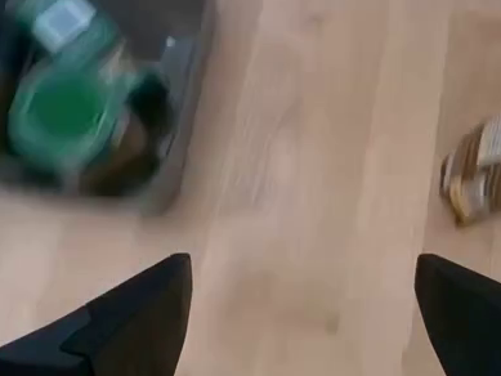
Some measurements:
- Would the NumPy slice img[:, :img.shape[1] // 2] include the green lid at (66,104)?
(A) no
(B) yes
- (B) yes
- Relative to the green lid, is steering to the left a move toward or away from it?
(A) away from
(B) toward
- (B) toward
